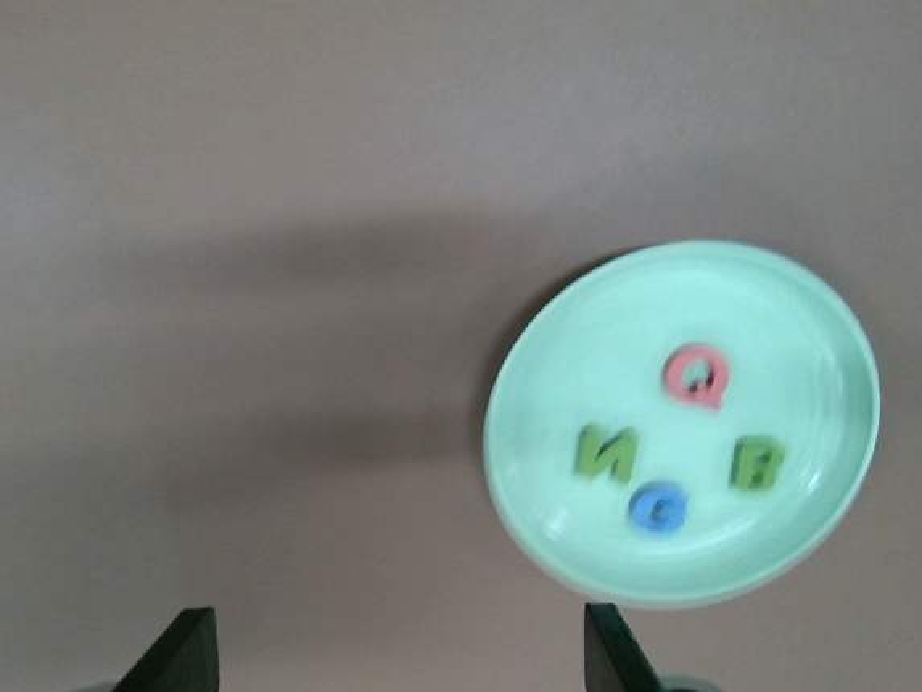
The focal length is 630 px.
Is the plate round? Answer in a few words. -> Yes, it's round.
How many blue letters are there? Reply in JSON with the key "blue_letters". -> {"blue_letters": 1}
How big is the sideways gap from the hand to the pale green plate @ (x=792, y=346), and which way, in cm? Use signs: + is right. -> 19.7
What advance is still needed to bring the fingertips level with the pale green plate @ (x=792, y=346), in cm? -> 16.8
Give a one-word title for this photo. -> Letters
